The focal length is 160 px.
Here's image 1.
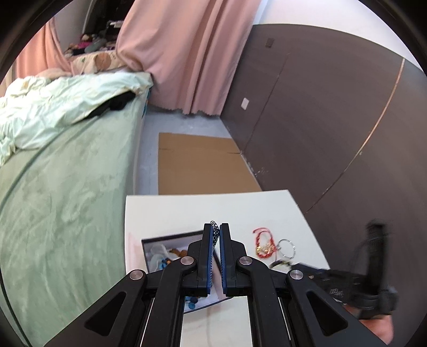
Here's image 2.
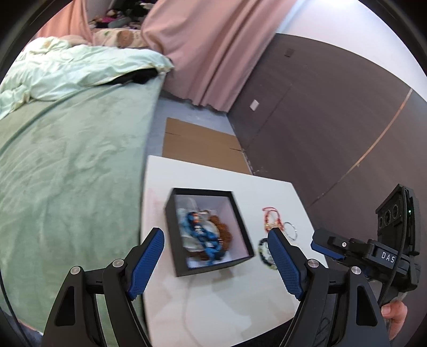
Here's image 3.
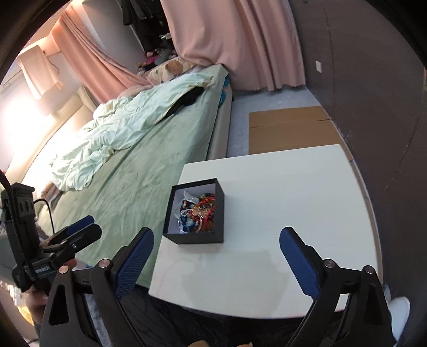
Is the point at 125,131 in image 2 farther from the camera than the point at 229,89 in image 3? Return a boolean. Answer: false
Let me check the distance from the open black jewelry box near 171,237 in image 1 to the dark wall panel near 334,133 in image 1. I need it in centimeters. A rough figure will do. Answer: 79 cm
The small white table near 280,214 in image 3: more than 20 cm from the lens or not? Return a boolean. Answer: true
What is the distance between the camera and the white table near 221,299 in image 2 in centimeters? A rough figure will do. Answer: 21 cm
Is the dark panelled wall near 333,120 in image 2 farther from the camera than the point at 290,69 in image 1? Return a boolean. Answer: false
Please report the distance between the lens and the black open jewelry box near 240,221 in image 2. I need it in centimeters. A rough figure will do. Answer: 25 cm
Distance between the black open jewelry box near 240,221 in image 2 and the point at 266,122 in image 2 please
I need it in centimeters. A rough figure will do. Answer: 114 cm
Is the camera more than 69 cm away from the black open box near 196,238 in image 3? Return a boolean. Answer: false
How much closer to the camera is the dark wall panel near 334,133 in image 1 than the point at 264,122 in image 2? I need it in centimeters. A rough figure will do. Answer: 61 cm
